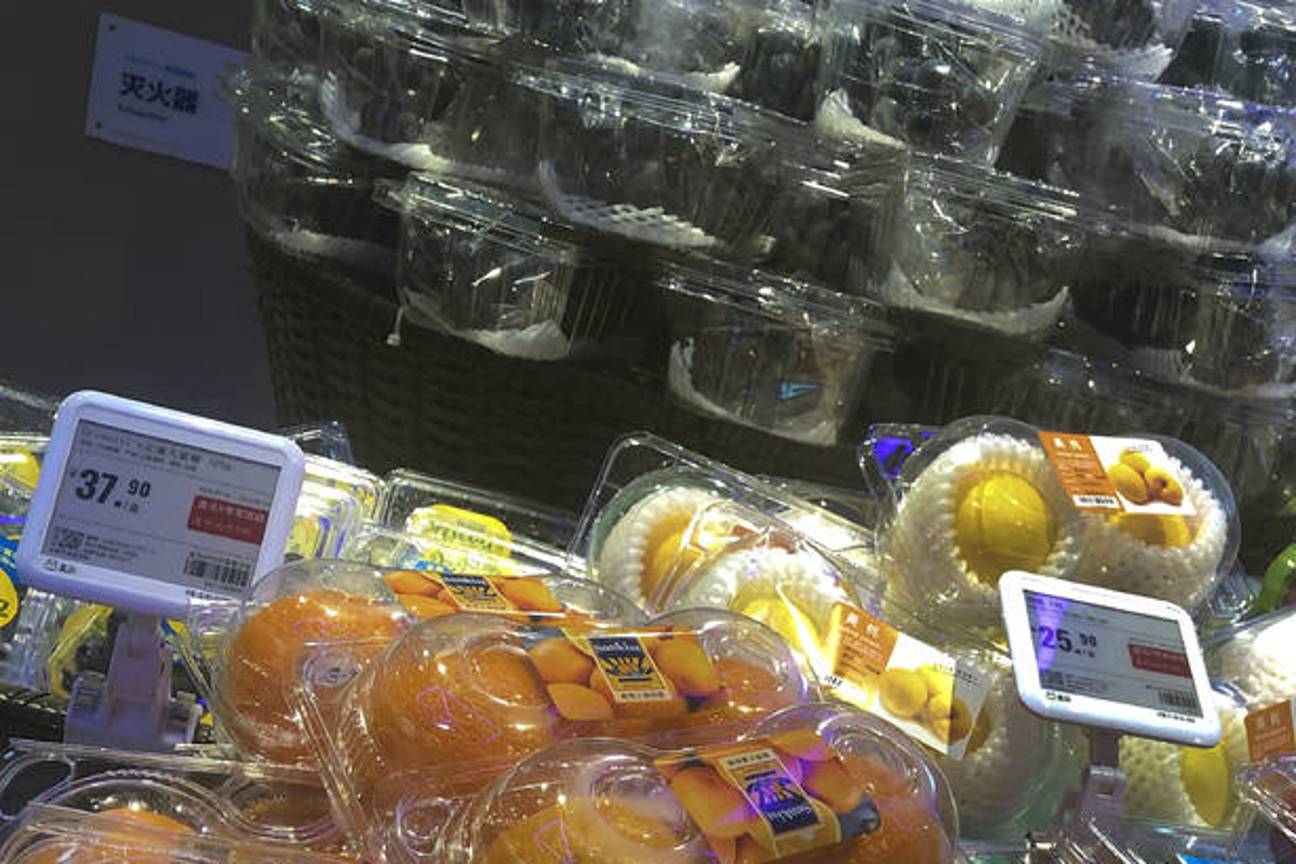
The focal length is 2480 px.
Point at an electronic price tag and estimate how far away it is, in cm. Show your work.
Location: (156, 506)
Edge pixels: (28, 513), (296, 500)
Size in pixels = √((296 − 28)² + (513 − 500)²) = 268 px
True size ≈ 10.4 cm
Depth = focal length × true size ÷ size in pixels = 2480 × 10.4 ÷ 268 = 96.2 cm
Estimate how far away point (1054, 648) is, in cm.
105.3
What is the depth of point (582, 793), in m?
0.81
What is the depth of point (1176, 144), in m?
1.39
